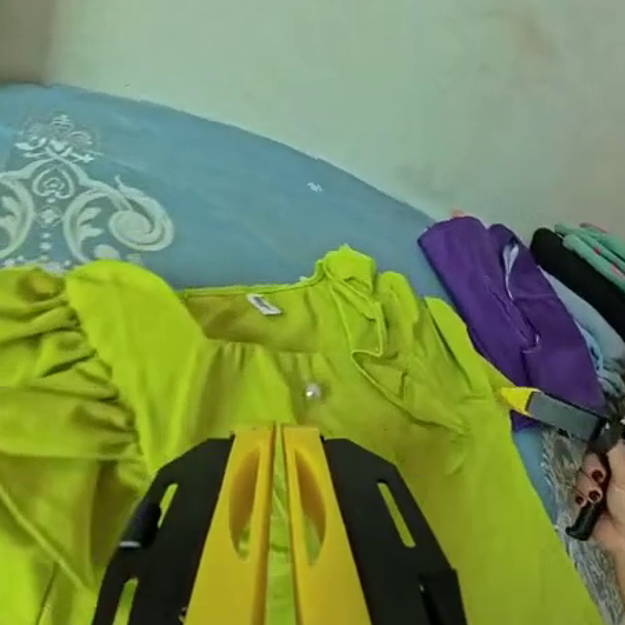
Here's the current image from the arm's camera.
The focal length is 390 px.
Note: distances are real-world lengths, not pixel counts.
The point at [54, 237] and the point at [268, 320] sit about 19.7 cm from each other.
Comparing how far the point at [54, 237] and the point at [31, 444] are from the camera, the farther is the point at [54, 237].
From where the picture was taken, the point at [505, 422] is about 45.4 cm away.
